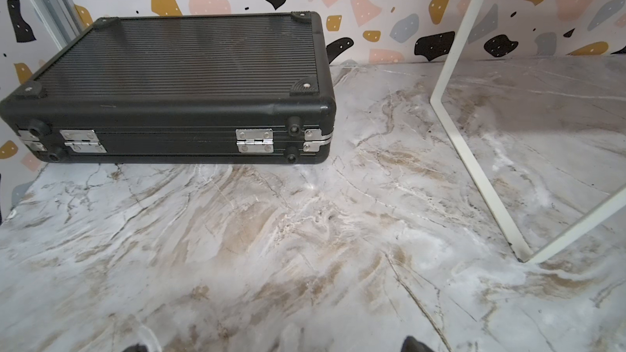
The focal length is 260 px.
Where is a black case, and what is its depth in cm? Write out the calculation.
Location: (216, 87)
Edges: (18, 87), (332, 87)
Size in the image = 332 - 18 = 314 px
Actual size ≈ 28.5 cm
Depth = focal length * actual size / size in the image = 260 * 28.5 / 314 = 23.6 cm
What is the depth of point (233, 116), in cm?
21.8
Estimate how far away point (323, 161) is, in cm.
25.5
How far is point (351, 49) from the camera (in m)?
0.41
